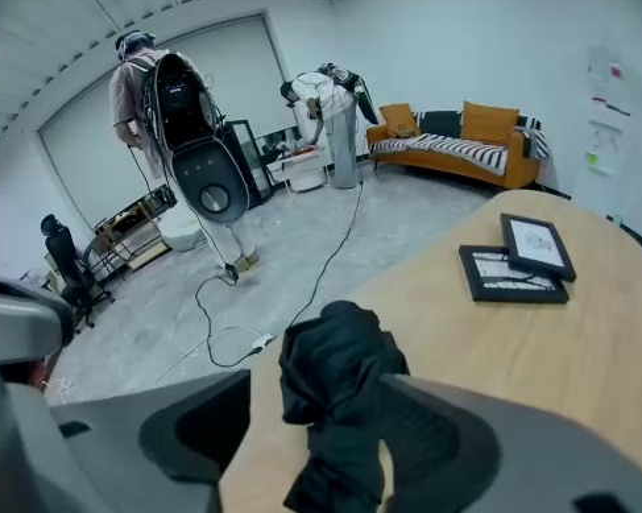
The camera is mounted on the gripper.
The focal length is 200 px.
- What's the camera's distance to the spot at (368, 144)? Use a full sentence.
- The spot at (368, 144) appears at a camera distance of 7.5 ft.
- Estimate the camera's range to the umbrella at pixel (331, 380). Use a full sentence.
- The umbrella at pixel (331, 380) is at a depth of 0.5 ft.
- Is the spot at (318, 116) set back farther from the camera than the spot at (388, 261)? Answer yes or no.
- yes
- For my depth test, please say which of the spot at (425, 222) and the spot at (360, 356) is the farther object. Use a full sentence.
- Between the spot at (425, 222) and the spot at (360, 356), the more distant from the lens is the spot at (425, 222).
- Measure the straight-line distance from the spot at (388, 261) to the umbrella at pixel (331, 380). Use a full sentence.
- The distance from the spot at (388, 261) to the umbrella at pixel (331, 380) is 3.1 ft.
